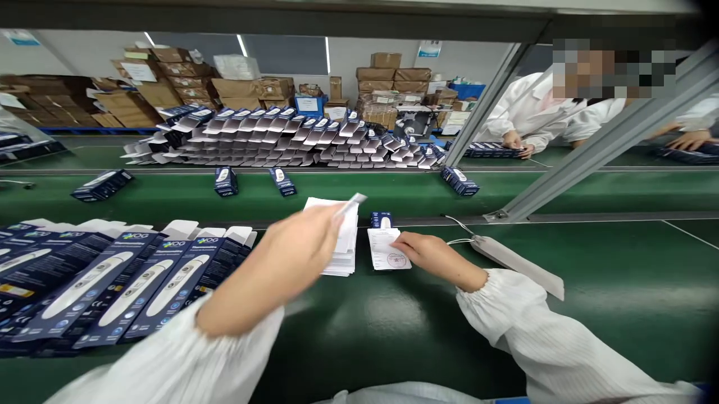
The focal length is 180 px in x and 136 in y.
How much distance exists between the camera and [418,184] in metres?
0.656

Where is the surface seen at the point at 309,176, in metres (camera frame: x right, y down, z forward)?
(-0.173, -0.131, 0.660)

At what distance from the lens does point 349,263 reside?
315mm

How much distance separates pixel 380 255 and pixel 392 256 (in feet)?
0.071

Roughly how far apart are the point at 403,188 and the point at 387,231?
312mm

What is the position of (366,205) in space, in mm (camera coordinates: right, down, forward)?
(35, 9, 544)

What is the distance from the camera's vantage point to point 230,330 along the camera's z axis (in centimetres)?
12.1

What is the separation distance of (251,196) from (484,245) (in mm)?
664

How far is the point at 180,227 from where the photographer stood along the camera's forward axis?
13.78 inches

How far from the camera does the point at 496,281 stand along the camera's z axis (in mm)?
226

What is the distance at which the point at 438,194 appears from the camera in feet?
2.013

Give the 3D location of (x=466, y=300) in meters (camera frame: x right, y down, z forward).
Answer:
(0.152, 0.178, 0.243)

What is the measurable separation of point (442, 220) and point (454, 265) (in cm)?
26.4

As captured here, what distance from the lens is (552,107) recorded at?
860 mm

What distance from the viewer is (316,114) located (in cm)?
288.6

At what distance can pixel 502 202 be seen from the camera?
58.9 centimetres
